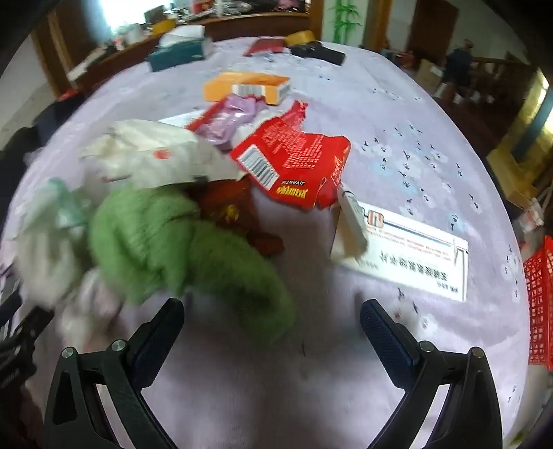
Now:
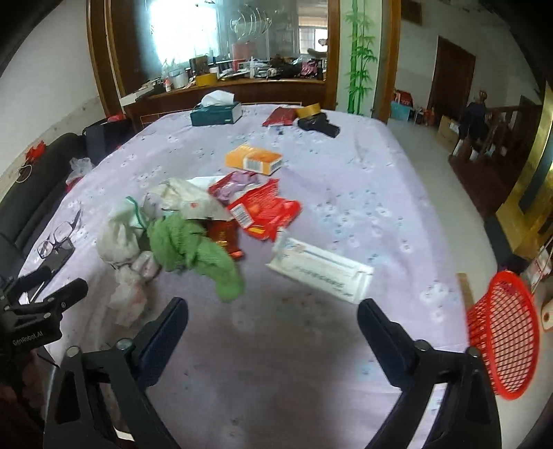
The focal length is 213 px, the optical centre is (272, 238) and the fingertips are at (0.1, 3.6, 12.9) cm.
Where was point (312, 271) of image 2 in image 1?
[407, 259]
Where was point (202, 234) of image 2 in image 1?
[193, 216]
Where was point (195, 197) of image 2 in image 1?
[164, 143]
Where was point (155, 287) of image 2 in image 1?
[124, 333]
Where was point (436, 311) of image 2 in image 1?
[514, 289]
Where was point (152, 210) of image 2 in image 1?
[101, 188]
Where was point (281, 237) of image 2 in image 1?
[351, 201]
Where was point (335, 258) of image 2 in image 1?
[426, 231]
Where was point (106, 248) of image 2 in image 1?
[25, 286]
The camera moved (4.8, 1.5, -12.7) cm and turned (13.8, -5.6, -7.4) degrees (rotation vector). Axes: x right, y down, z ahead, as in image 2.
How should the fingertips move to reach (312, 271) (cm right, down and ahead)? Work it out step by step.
In image 1: (407, 259)
Lens distortion: too large to triangulate
Estimated depth ≈ 22.5 cm
Right of the camera = (x − centre x) × depth / focal length = (312 − 272) × 22.5 / 213 = 4.2 cm
Down from the camera = (y − centre y) × depth / focal length = (271 − 238) × 22.5 / 213 = 3.5 cm
Offset = (right, down, depth) − fingertips = (4.2, 3.5, 22.5) − (0.1, 3.6, 12.9) = (4.1, -0.1, 9.6) cm
Between the fingers? no
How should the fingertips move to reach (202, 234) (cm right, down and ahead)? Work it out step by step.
In image 1: (193, 216)
Lens distortion: small
Corrected for the turn = (193, 216) rotated by (-13.8, 5.6, 7.4) degrees = (216, 259)
Parallax in y = 259 − 234 = 25 px
Pixels from centre = 259 − 238 = 21 px
Depth = (focal length × move down − pixels from centre × move ahead) / parallax = (213 × 1.5 − 21 × (-12.7)) / 25 = (319.5 − (-266.7)) / 25 = 586.2 / 25 = 23.4 cm
Right of the camera ≈ -8.0 cm
Down from the camera ≈ -0.5 cm
Offset = (right, down, depth) − fingertips = (-8.0, -0.5, 23.4) − (0.1, 3.6, 12.9) = (-8.1, -4.1, 10.5) cm
Between the fingers? no
